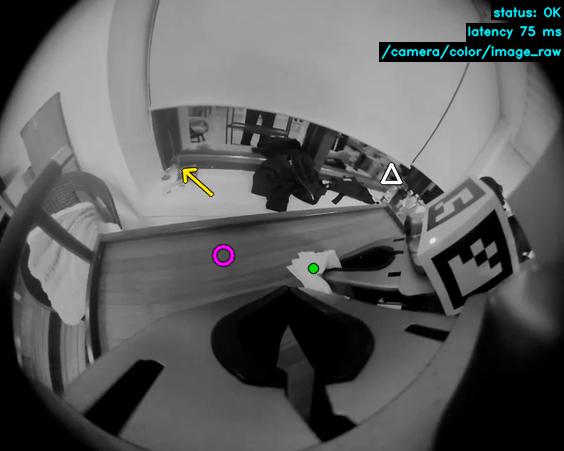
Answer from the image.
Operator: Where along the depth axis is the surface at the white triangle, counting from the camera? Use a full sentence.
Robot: Seen from the camera, the surface at the white triangle lies at a depth of 178.2 centimetres.
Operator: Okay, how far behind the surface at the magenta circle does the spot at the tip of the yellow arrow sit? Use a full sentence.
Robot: The distance from the camera to the spot at the tip of the yellow arrow exceeds that to the surface at the magenta circle by 45.7 centimetres.
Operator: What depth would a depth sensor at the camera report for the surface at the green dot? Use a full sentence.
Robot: The surface at the green dot has a depth from the camera of 16.0 centimetres.
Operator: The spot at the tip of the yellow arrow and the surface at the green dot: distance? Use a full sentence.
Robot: A straight line from the spot at the tip of the yellow arrow to the surface at the green dot would be 82.6 centimetres long.
